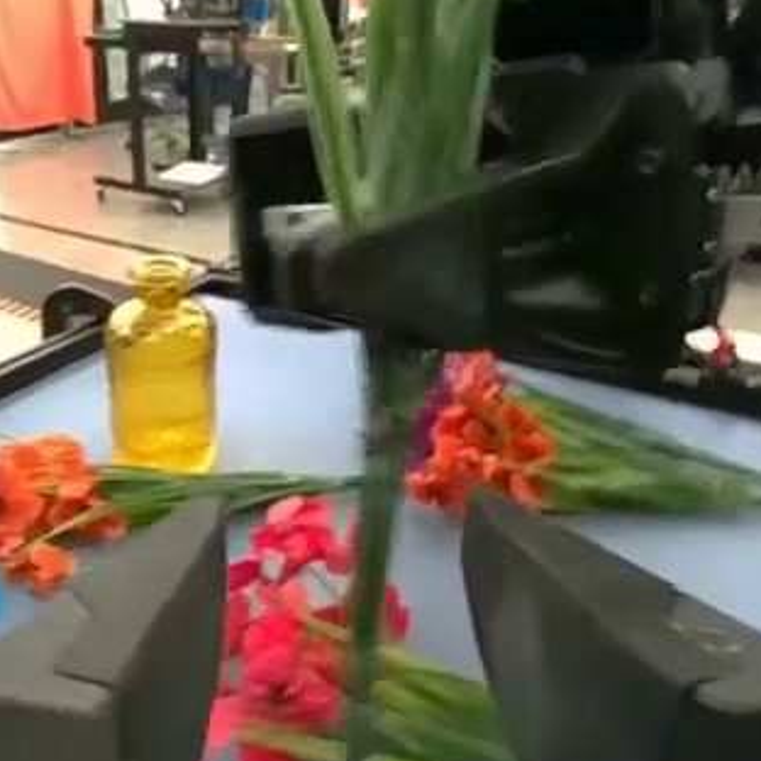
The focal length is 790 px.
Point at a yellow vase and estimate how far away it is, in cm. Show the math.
Location: (162, 325)
Edges: (108, 364), (213, 364)
Apparent span = 213 - 108 = 105 px
Physical span ~ 5.9 cm
Depth = focal length * physical span / apparent span = 790 * 5.9 / 105 = 44.4 cm
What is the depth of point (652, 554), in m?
0.414
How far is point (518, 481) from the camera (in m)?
0.435
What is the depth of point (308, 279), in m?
0.127
